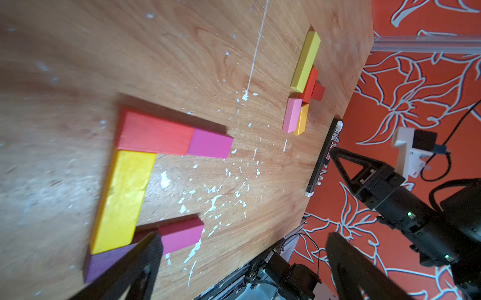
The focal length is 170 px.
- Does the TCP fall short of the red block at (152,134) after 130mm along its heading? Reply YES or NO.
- NO.
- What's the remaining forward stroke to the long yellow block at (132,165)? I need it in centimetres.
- 6cm.
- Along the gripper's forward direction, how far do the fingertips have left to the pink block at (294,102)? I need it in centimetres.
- 24cm.
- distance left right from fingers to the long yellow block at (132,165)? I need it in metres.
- Left 0.09m.
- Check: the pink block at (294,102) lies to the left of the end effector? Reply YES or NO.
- NO.
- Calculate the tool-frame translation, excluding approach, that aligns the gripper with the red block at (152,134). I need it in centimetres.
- Left 8cm, then up 3cm.
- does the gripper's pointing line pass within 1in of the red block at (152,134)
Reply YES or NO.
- NO.
